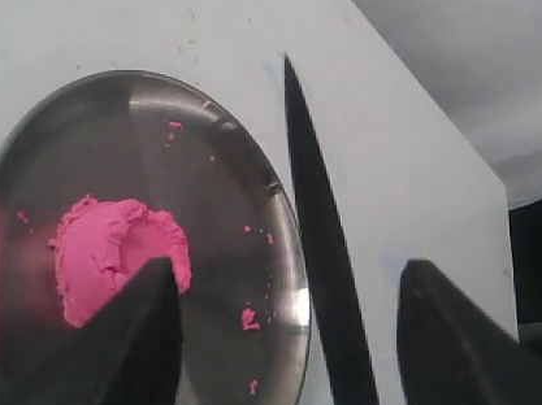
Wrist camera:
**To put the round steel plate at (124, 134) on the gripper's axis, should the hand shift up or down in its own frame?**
down

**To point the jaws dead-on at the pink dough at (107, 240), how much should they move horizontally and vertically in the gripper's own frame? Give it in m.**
left by 0.090, then down by 0.092

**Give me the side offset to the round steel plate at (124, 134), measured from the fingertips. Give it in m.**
left by 0.101

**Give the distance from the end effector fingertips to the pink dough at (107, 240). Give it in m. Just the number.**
0.223

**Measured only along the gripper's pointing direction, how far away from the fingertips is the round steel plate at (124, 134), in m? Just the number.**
0.271

